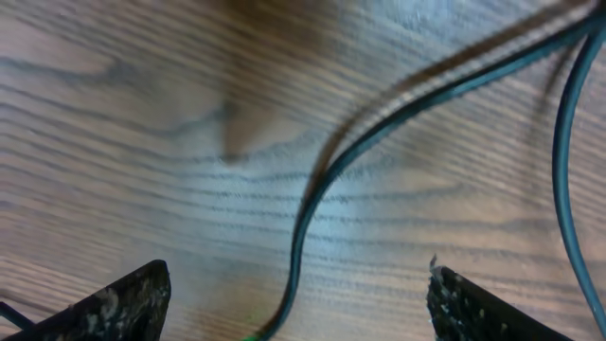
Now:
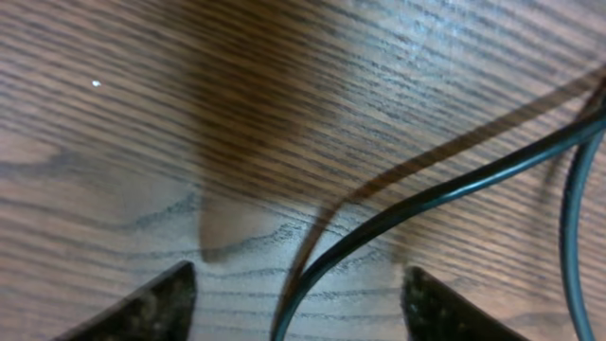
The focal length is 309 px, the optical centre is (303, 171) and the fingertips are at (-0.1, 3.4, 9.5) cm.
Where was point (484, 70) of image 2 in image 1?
out of view
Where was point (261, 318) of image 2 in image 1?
[286, 220]
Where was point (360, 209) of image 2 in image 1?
[375, 118]
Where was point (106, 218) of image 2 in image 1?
[154, 125]
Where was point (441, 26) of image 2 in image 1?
out of view
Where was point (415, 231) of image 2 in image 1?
[423, 139]
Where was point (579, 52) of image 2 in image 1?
out of view
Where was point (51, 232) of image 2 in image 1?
[108, 137]
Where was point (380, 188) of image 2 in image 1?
[393, 97]
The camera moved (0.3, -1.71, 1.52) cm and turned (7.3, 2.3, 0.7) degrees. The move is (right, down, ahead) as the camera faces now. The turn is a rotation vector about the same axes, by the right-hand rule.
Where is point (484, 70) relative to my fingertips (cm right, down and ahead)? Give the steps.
Match in image 1: out of view, so can't triangulate
Depth by eye: about 8.0 cm
Right of the camera = (x - centre x) * depth / focal length = (484 - 303) * 8.0 / 309 = 4.7 cm
Down from the camera = (y - centre y) * depth / focal length = (70 - 171) * 8.0 / 309 = -2.6 cm
Offset = (right, down, depth) - fingertips = (4.7, -2.6, 8.0) - (-0.1, 3.4, 9.5) = (4.8, -6.0, -1.5) cm
Is that point where the fingertips would close? no
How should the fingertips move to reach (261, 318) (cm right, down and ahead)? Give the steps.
Match in image 1: (286, 220)
Lens distortion: small
With the camera's turn undone = (286, 220) rotated by (-7.3, -2.3, -0.7) degrees = (274, 262)
Parallax in y = 262 - 318 = -56 px
Pixels from centre = 262 - 171 = 91 px
Depth = (focal length * move down - pixels from centre * move ahead) / parallax = (309 * (-1.71) - 91 * 1.52) / (-56) = (-528.39 - 138.32) / (-56) = -666.71 / (-56) = 11.9 cm
Right of the camera = (x - centre x) * depth / focal length = (261 - 303) * 11.9 / 309 = -1.6 cm
Down from the camera = (y - centre y) * depth / focal length = (318 - 171) * 11.9 / 309 = 5.7 cm
Offset = (right, down, depth) - fingertips = (-1.6, 5.7, 11.9) - (-0.1, 3.4, 9.5) = (-1.5, 2.3, 2.4) cm
Is that point where the fingertips would close? no
